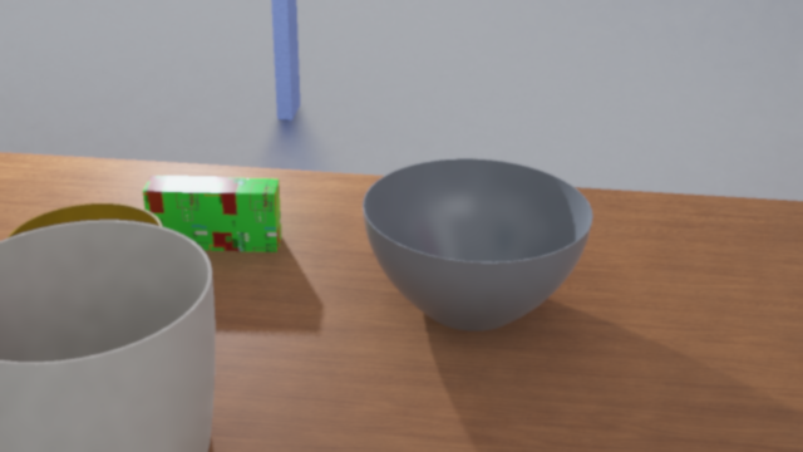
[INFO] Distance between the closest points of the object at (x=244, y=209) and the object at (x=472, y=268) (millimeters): 118
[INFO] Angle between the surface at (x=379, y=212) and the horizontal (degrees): 74
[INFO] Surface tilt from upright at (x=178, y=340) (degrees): 1
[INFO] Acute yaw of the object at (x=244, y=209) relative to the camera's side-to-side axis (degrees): 1
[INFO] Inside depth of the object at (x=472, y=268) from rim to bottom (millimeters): 106
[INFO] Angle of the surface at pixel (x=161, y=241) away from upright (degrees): 1
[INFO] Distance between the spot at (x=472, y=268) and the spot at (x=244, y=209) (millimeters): 301
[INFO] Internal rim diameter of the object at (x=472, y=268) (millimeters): 208
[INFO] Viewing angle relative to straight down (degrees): 62
